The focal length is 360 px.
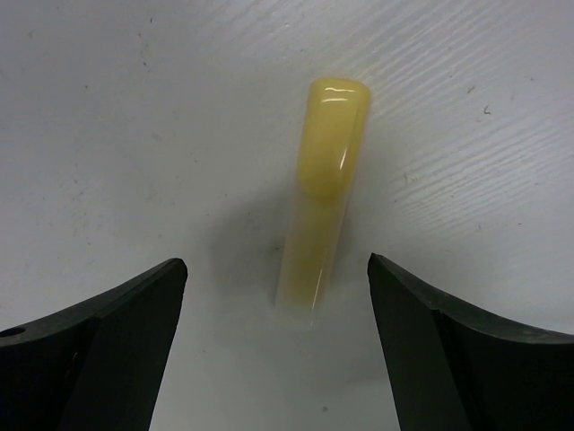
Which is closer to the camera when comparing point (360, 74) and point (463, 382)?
point (463, 382)

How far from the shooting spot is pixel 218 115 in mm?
153

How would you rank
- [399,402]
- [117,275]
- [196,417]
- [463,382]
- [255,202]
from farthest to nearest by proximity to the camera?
1. [196,417]
2. [117,275]
3. [255,202]
4. [399,402]
5. [463,382]

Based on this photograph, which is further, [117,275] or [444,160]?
[117,275]

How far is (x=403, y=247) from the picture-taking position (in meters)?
0.17

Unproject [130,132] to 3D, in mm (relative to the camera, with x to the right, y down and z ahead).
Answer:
(-72, -39, 160)

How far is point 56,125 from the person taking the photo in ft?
0.53

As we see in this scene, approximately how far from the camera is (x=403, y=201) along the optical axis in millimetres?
159

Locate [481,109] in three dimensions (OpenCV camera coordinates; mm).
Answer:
(78, -44, 142)

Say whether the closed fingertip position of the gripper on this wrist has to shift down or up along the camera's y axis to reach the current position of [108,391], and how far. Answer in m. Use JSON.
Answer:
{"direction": "down", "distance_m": 0.024}

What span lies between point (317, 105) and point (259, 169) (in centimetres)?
3.9

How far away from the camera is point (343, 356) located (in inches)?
7.72

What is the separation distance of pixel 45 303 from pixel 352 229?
181 mm

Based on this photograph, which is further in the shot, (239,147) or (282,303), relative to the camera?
(282,303)

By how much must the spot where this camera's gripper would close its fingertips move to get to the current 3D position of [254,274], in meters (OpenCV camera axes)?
(-0.012, 0.010, 0.033)

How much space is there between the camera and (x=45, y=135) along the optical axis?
0.541 feet

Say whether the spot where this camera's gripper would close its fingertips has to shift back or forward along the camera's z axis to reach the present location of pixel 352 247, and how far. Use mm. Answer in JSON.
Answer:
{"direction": "forward", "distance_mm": 21}

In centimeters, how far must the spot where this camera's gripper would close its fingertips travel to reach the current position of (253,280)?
3.9

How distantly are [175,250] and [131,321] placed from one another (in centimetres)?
8.5

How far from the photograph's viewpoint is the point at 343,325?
18.8 centimetres

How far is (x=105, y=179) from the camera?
0.17 metres

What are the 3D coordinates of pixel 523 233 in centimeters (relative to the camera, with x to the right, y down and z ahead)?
(10.7, 0.7, 15.9)

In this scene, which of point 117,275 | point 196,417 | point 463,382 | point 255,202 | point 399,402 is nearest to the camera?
point 463,382

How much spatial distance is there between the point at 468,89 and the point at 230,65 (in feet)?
0.32

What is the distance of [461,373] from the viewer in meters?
0.07

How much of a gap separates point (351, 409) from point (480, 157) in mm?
159

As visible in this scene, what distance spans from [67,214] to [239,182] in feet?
0.31
